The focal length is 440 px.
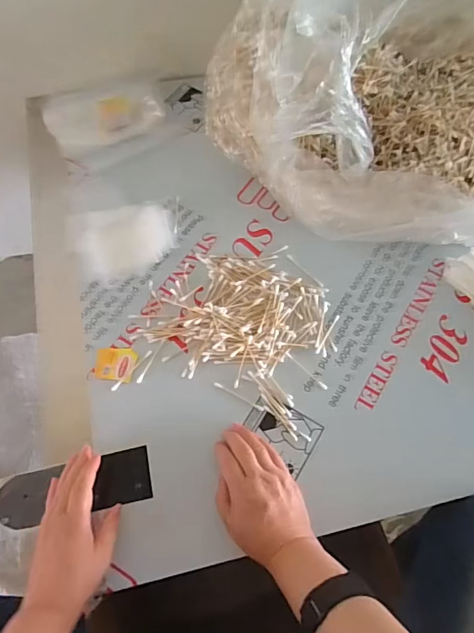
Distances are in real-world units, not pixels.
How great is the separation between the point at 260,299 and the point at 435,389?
26.2 centimetres

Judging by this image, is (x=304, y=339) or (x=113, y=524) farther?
(x=304, y=339)

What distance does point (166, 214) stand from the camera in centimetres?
67.3

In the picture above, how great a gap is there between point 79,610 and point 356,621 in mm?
255

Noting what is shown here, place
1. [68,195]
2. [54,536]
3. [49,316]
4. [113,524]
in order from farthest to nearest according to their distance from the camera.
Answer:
[68,195], [49,316], [113,524], [54,536]

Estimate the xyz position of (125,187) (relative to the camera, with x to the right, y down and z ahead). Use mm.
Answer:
(-180, -207, 709)

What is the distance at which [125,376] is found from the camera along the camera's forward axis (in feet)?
1.892

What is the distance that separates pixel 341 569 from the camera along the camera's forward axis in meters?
0.432

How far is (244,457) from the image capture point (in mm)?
503

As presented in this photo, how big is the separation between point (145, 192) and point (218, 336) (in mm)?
280

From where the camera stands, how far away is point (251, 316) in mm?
606

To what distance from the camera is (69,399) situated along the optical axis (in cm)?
55.6

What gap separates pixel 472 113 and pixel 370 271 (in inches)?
10.02

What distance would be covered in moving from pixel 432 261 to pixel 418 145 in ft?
0.565

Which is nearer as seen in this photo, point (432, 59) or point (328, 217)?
point (328, 217)

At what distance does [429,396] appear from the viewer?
0.582 m

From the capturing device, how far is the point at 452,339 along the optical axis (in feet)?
2.021

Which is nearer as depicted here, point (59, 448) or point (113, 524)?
point (113, 524)

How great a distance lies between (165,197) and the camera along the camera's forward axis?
701 millimetres

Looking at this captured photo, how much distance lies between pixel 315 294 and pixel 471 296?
0.732ft

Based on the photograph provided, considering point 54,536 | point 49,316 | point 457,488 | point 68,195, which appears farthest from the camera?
point 68,195

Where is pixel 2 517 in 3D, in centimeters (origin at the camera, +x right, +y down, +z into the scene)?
(-26.7, 22.9, 50.3)

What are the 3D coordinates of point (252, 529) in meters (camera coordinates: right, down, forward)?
(0.017, 0.225, 0.468)
